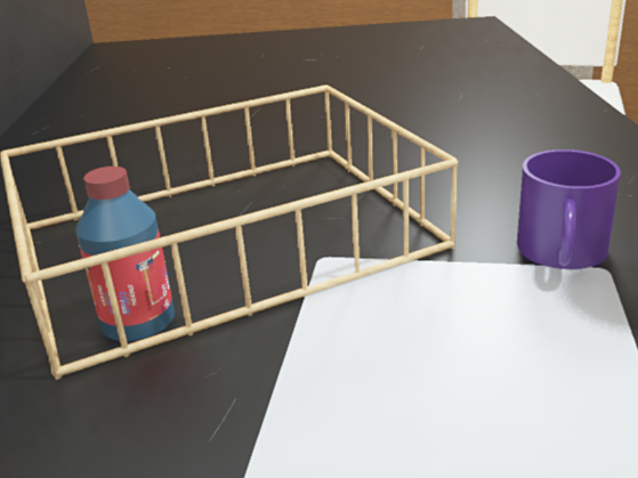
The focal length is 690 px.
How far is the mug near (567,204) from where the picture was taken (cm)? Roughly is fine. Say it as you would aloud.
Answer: Fifty-five centimetres.
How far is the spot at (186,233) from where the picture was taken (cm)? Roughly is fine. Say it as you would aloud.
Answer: Fifty-one centimetres.
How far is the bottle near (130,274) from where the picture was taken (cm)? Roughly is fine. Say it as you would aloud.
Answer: Fifty-two centimetres.
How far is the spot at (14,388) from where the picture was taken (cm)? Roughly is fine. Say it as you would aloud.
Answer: Fifty-one centimetres.
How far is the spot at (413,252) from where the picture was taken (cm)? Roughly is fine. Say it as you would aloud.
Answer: Sixty-two centimetres.
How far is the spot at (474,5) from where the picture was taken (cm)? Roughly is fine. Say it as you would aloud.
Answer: One hundred eighty-nine centimetres.
